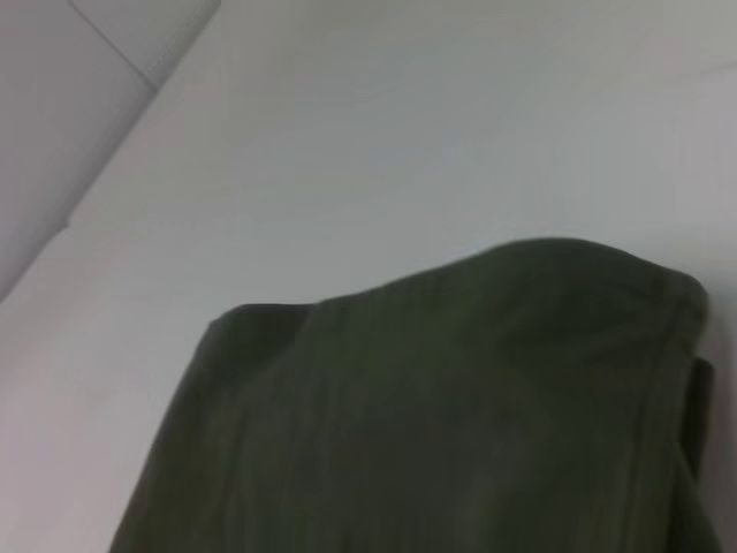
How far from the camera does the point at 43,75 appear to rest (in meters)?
0.810

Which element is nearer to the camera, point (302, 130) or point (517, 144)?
point (517, 144)

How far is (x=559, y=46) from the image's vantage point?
0.413 meters

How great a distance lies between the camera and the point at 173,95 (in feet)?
2.804

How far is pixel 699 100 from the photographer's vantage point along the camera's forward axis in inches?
12.45

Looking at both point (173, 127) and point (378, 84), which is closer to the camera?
point (378, 84)

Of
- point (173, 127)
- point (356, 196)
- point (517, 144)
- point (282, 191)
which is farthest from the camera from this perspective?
point (173, 127)

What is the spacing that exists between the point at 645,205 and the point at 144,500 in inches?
9.74

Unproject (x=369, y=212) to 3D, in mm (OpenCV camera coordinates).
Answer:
(-3, -41, 422)

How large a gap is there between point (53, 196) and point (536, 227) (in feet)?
2.187

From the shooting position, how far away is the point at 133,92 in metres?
0.895

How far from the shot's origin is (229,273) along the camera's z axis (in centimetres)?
48.0

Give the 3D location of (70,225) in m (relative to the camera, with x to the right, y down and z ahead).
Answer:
(-0.331, -0.060, 0.768)

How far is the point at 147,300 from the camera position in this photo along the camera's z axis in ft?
1.741

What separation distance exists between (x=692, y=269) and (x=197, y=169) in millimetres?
485

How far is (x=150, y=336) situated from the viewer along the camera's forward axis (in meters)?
0.491

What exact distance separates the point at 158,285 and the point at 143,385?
0.108m

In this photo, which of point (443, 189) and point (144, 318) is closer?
point (443, 189)

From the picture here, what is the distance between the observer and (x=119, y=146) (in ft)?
2.888

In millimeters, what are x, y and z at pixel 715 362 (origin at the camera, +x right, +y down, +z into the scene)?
(113, 27, 234)

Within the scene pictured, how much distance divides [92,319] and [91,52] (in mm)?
434

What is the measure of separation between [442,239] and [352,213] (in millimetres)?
88

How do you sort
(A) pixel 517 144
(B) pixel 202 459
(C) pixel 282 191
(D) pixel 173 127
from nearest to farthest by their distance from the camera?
(B) pixel 202 459
(A) pixel 517 144
(C) pixel 282 191
(D) pixel 173 127
